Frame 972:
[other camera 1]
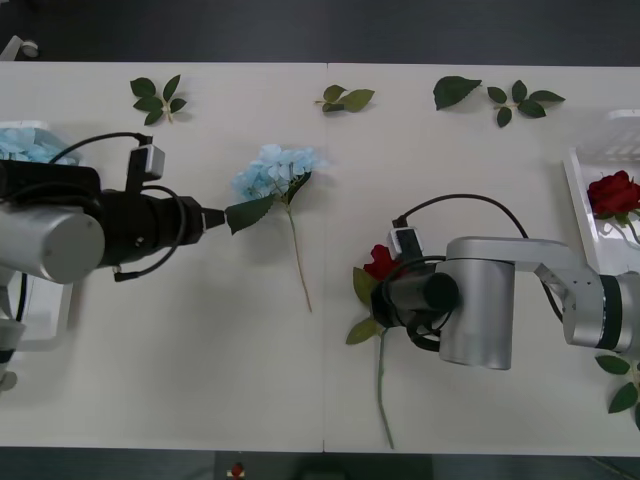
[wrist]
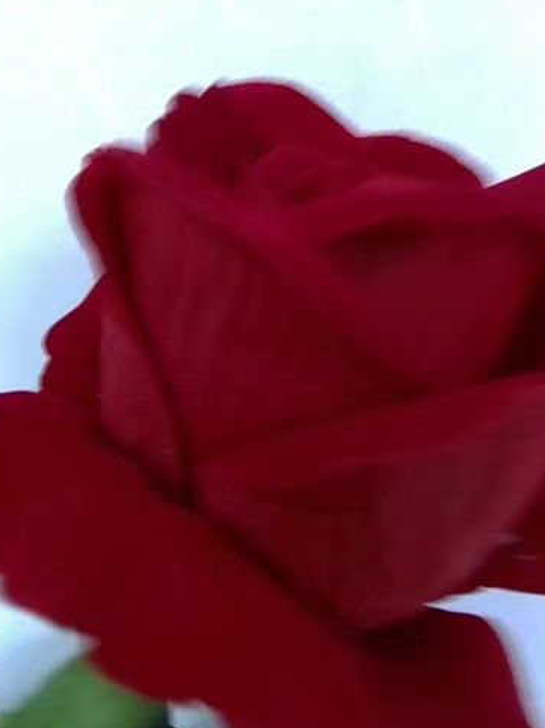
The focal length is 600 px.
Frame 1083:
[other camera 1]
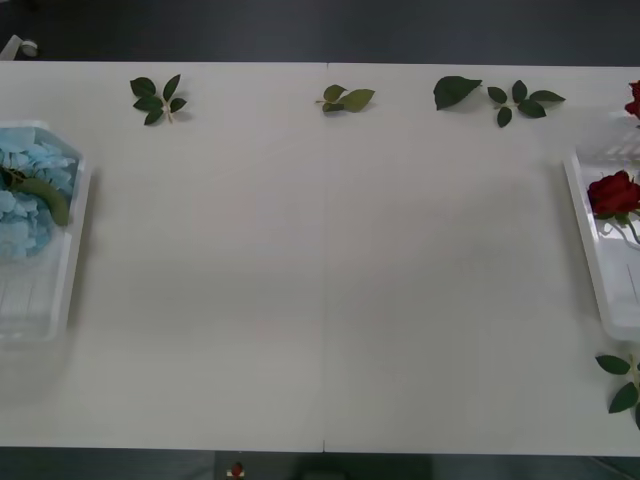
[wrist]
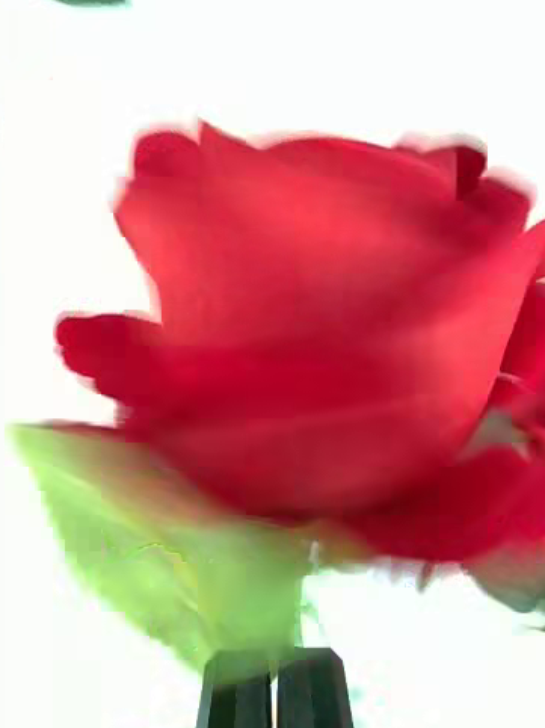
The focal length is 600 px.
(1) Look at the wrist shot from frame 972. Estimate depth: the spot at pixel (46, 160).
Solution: 4.5 inches
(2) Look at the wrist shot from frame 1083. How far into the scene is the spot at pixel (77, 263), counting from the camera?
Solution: 11.0 inches
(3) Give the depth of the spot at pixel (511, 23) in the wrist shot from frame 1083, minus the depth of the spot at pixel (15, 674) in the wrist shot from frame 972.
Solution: 6.5 inches
